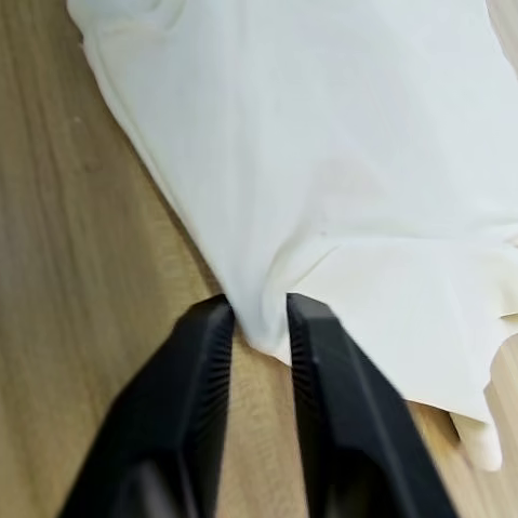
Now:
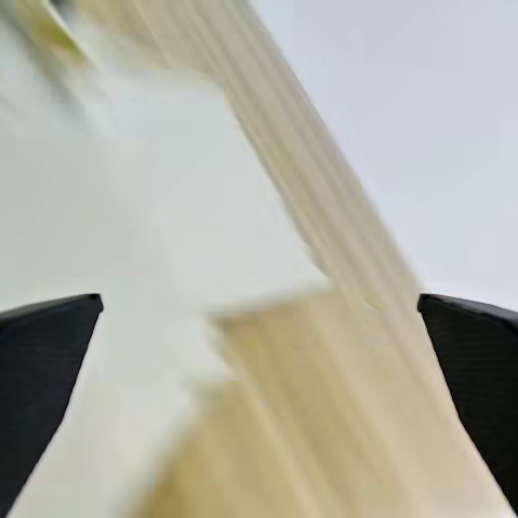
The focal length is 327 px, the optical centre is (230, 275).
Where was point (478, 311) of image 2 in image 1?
on the gripper
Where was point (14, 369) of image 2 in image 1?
on the gripper
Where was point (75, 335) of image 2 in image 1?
on the gripper
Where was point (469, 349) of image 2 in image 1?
on the gripper
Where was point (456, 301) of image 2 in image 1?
on the gripper
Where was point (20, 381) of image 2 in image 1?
on the gripper
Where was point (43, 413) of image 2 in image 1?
on the gripper
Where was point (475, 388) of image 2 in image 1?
on the gripper
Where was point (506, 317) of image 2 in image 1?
on the gripper
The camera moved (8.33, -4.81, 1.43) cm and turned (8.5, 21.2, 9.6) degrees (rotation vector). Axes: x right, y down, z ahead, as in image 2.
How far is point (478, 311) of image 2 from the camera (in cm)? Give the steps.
In image 1: it moves with the camera, so can't triangulate
Estimated depth ≈ 7.2 cm
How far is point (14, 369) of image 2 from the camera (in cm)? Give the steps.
In image 1: it moves with the camera, so can't triangulate
Estimated depth ≈ 6.3 cm
